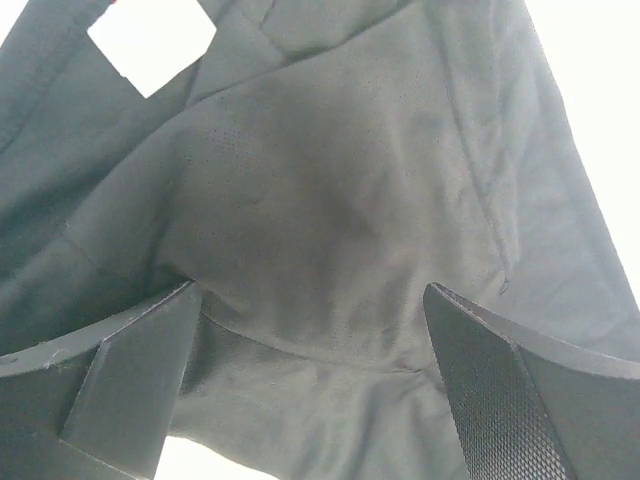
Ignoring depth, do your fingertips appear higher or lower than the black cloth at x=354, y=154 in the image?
lower
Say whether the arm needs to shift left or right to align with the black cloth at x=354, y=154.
right
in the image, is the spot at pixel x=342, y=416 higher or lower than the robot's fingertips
lower
